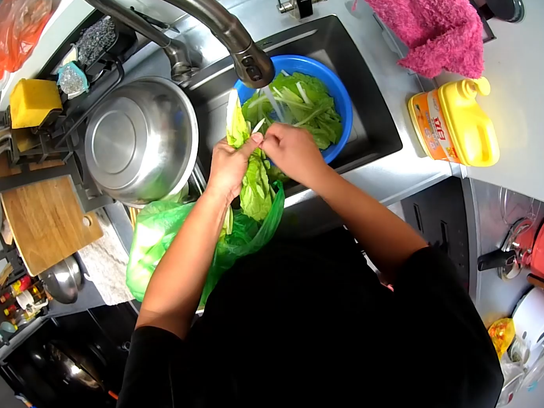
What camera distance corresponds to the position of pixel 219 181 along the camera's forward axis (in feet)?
1.256

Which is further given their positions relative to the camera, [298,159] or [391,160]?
[391,160]

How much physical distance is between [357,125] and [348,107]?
120mm

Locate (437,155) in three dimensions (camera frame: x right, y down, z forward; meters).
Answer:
(0.410, -0.122, 0.485)

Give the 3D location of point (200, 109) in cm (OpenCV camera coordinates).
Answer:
(-21.4, -28.9, 67.6)

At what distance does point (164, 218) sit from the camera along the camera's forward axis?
1.524 ft

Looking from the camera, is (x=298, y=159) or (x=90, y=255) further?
(x=90, y=255)

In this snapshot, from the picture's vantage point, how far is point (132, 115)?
0.413 meters

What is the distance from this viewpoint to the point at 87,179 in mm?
533

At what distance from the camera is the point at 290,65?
58.5cm

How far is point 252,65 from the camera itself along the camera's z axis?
0.782 ft

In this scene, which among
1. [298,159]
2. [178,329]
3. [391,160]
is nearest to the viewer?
[178,329]

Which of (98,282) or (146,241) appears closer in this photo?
(146,241)

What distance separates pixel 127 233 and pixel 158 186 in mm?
218

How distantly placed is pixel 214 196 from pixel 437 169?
505 millimetres

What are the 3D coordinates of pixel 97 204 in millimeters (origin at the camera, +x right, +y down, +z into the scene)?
(-451, -1, 507)

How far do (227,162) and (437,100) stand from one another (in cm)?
38.4

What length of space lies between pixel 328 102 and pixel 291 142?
1.016 ft

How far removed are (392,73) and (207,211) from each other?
505mm

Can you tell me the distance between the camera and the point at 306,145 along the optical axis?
37.7 cm

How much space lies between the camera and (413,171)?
490 millimetres

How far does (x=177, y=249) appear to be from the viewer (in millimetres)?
353

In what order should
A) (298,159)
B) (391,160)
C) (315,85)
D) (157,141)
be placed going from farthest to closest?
(315,85) → (391,160) → (157,141) → (298,159)
